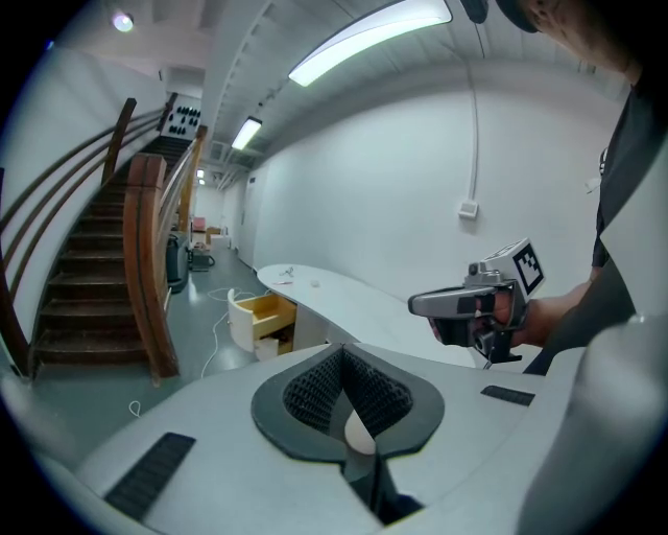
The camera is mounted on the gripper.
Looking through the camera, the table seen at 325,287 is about 2.9ft away.
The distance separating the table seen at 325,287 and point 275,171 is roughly 7.7ft.
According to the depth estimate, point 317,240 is 4.8ft from the camera.
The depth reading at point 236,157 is 9.8ft.
